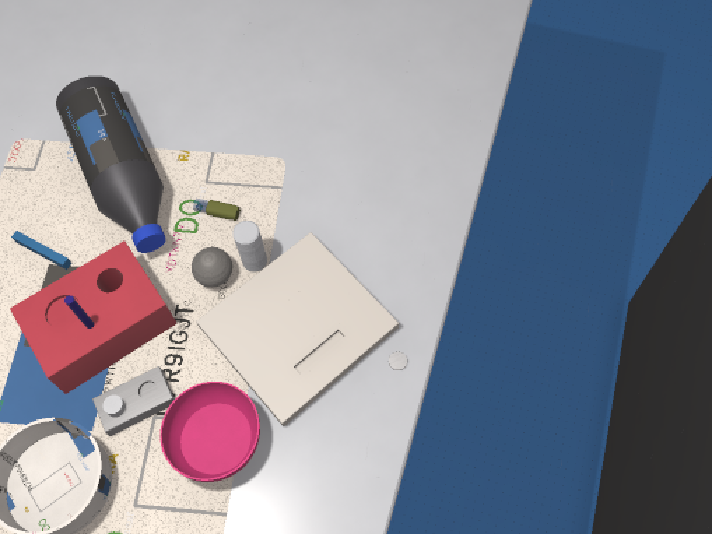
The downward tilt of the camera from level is 65 degrees.
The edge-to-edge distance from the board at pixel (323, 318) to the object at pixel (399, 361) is 15 millimetres.
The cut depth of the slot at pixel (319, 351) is 5 millimetres.
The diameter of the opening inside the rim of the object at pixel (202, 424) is 83 millimetres.
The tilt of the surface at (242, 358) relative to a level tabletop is 0 degrees.
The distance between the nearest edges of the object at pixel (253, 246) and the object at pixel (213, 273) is 9 millimetres.
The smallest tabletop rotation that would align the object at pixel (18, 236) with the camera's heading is 57 degrees.
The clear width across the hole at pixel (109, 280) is 25 millimetres.
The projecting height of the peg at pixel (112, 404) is 11 millimetres.
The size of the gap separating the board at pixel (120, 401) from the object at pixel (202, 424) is 11 millimetres.
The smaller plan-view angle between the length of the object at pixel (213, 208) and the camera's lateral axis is 15 degrees.
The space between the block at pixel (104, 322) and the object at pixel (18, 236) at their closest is 34 millimetres.
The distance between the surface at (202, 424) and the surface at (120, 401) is 75 millimetres.
